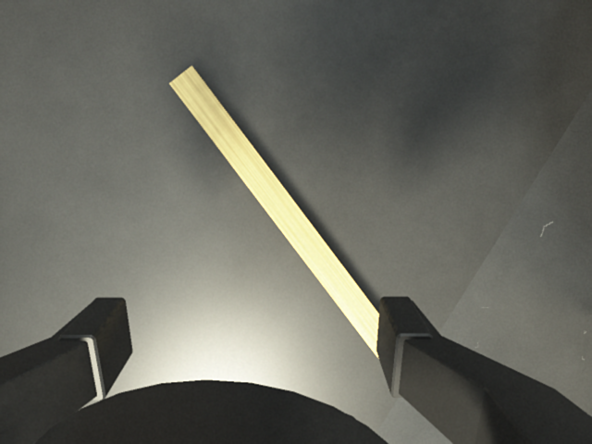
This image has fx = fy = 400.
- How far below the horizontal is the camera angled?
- 84°.
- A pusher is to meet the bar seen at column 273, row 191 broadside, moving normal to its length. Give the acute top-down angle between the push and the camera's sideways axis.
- 35°.
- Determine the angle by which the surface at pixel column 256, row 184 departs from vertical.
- 90°.
